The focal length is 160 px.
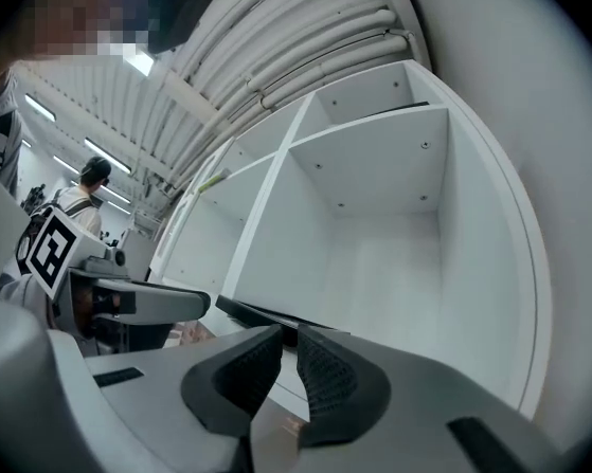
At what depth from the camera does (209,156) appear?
5.245ft

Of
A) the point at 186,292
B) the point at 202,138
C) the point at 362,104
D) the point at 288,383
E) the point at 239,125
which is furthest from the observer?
the point at 202,138

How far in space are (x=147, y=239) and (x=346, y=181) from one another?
2816 millimetres

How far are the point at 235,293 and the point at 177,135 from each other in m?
2.732

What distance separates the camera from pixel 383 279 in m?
0.304

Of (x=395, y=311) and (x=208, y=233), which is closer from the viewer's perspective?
(x=395, y=311)

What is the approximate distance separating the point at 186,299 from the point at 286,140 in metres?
0.318

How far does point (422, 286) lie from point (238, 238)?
2.062ft

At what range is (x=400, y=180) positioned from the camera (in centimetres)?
25.9

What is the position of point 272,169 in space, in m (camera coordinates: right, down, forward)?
(-0.040, -0.116, 0.264)

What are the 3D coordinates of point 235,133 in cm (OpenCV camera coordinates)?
(-55.6, -96.5, 130.1)

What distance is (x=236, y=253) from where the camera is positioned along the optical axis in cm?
21.1

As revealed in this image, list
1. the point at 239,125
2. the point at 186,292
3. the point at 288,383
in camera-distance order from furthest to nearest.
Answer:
the point at 239,125 → the point at 186,292 → the point at 288,383

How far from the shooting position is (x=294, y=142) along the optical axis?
0.873 feet

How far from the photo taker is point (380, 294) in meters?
0.295

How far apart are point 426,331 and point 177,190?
336.1 cm

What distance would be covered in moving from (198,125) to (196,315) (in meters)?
2.360

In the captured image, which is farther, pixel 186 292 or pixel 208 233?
pixel 208 233

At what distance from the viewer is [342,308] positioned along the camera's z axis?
0.323m

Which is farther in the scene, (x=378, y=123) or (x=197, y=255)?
(x=197, y=255)

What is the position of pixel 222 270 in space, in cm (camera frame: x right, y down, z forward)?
(-28.6, 13.2, 58.3)

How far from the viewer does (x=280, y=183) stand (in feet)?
0.823

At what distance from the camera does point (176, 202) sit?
2.940m
